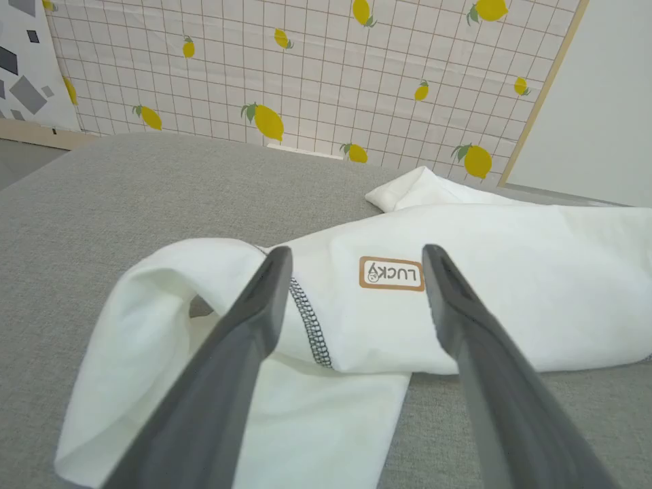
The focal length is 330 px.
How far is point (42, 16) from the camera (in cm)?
80.2
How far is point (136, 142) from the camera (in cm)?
41.6
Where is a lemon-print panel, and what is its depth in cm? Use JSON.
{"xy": [318, 68], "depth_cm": 83.3}
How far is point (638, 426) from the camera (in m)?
0.18
